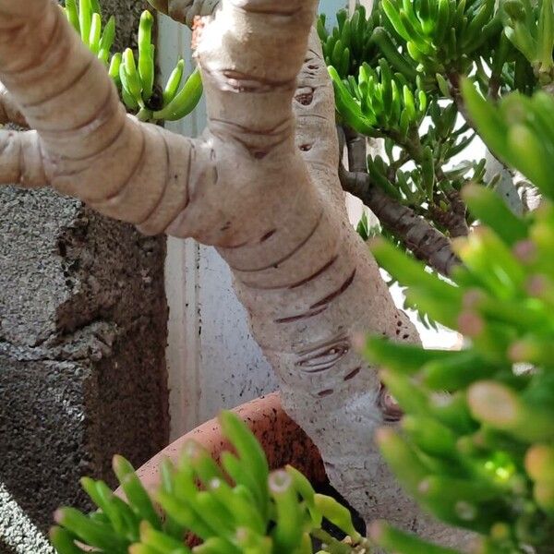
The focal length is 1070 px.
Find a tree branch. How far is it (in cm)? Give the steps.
Pixel: (403, 222)
Opposite edges: (340, 169), (453, 267)
Span in the image = sqrt((453 - 340)**2 + (267 - 169)**2) = 150 px
Real span ~ 11.7 cm
Distance = focal length * real span / span in the image = 1070 * 11.7 / 150 = 83.5 cm
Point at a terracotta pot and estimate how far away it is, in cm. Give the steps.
Pixel: (264, 429)
Opposite edges: (137, 472), (307, 435)
Span in the image = sqrt((307 - 137)**2 + (472 - 435)**2) = 174 px
Real span ~ 14.4 cm
Distance = focal length * real span / span in the image = 1070 * 14.4 / 174 = 88.6 cm
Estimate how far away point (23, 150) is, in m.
0.578
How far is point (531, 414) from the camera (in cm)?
40.4
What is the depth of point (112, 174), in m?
0.572
